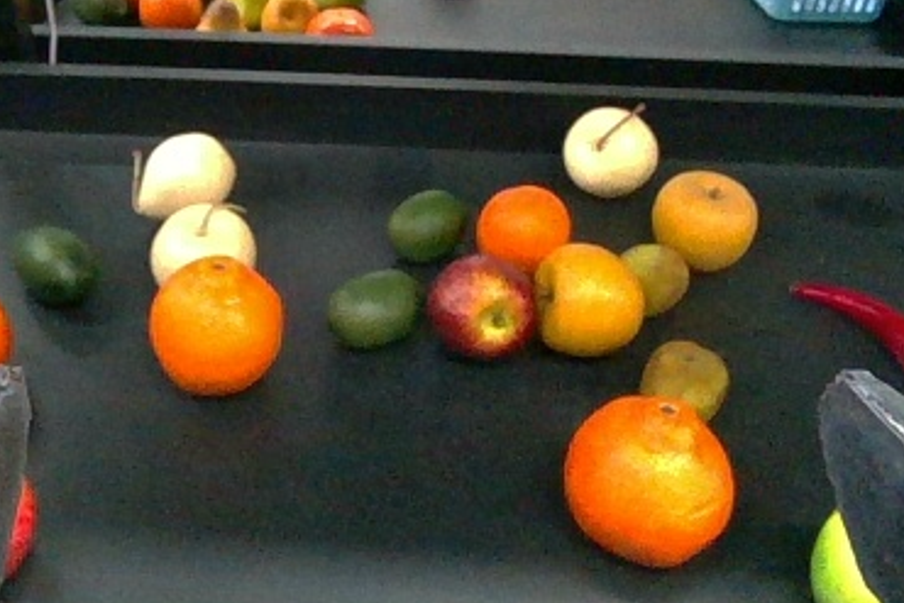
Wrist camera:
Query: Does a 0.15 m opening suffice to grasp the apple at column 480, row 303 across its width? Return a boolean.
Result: True
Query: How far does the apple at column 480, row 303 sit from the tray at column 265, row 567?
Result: Around 0.252 m
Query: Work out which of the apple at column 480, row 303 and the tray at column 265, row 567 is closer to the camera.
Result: The tray
